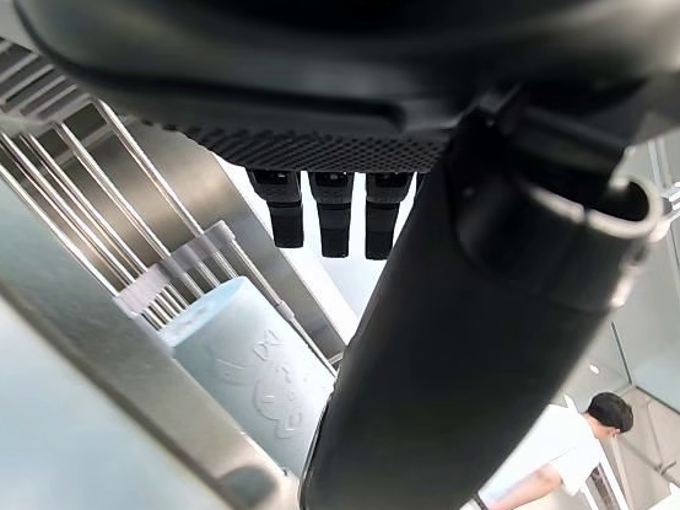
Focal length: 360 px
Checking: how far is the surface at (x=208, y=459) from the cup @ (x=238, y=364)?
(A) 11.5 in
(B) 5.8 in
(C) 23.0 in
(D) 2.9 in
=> (D)
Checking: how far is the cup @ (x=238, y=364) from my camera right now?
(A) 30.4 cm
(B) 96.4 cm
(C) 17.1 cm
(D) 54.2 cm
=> (C)
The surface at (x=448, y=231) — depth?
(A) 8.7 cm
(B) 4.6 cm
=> (B)
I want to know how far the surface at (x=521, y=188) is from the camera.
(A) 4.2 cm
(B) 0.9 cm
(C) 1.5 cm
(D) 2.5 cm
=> (A)
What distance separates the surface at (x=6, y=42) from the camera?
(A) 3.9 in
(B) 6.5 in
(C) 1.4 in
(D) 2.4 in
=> (B)
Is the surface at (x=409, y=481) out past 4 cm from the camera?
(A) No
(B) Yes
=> (B)
